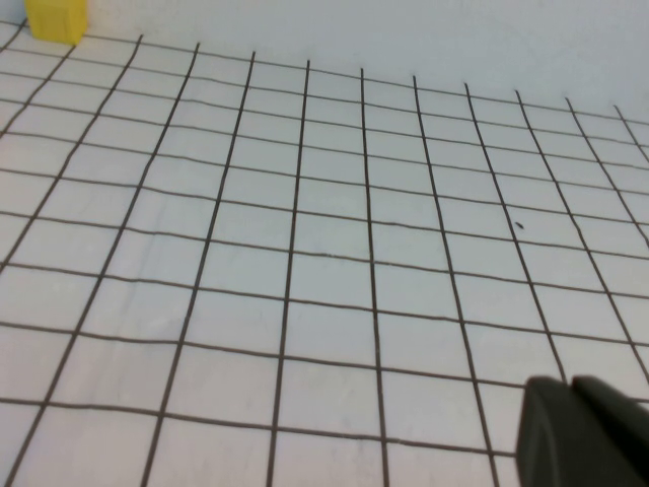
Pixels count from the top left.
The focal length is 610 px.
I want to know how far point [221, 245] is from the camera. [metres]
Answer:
Approximately 0.387 m
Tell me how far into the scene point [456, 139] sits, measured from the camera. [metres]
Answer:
Approximately 0.536 m
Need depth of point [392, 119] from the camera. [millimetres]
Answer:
Approximately 543 mm
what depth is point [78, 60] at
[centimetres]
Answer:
Approximately 52.3 cm
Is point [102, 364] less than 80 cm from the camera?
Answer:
Yes
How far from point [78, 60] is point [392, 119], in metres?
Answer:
Approximately 0.273 m
